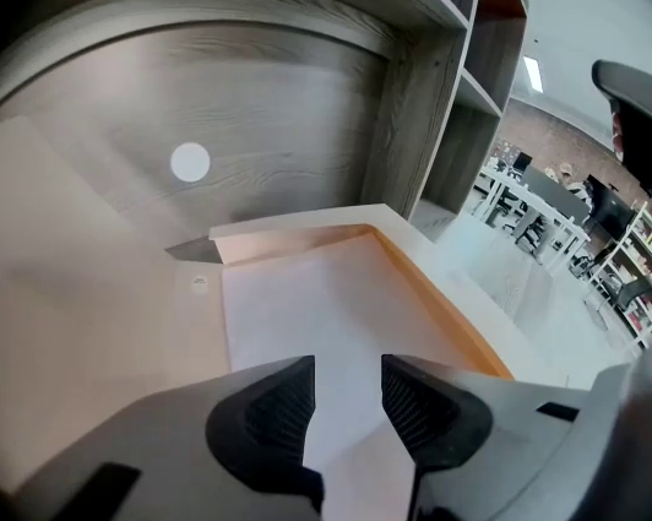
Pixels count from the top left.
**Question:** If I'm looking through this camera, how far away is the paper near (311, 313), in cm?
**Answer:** In camera coordinates, the paper near (311, 313) has a depth of 18.9 centimetres.

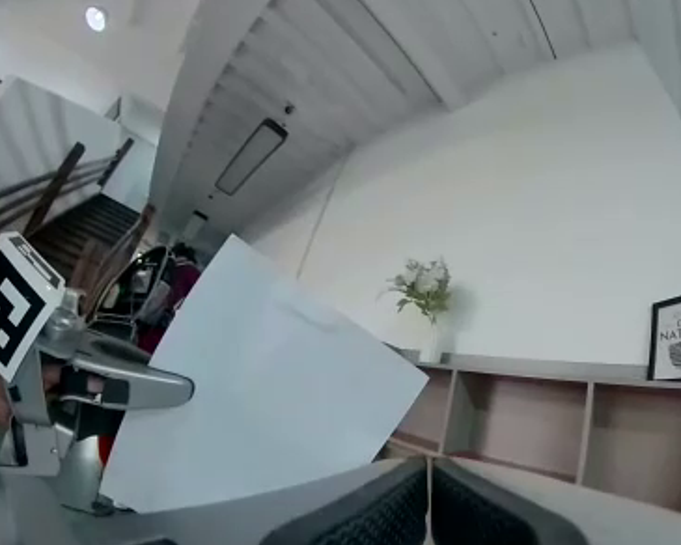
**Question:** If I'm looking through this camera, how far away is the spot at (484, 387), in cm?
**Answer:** In camera coordinates, the spot at (484, 387) has a depth of 62.3 centimetres.

